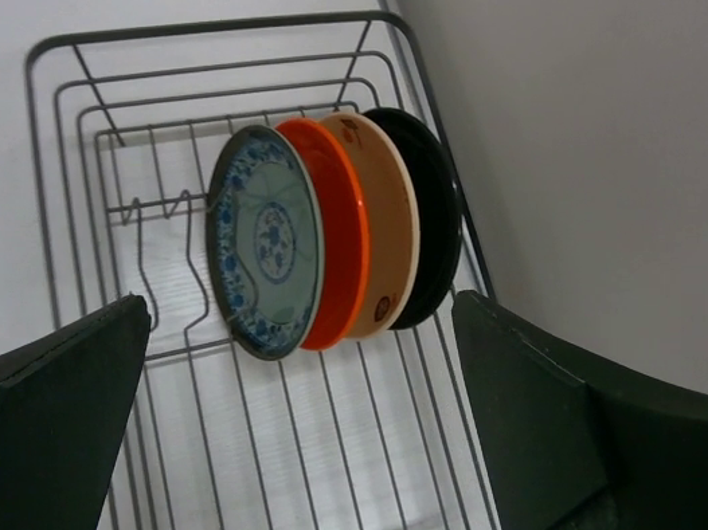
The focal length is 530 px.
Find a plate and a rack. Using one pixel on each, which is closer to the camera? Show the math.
Plate: pixel (263, 220), depth ≈ 35.3 cm
Rack: pixel (344, 448), depth ≈ 39.3 cm
Comparison: 35.3 < 39.3
Closer: plate
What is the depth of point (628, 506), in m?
0.066
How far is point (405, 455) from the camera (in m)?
0.401
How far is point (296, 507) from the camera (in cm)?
37.5
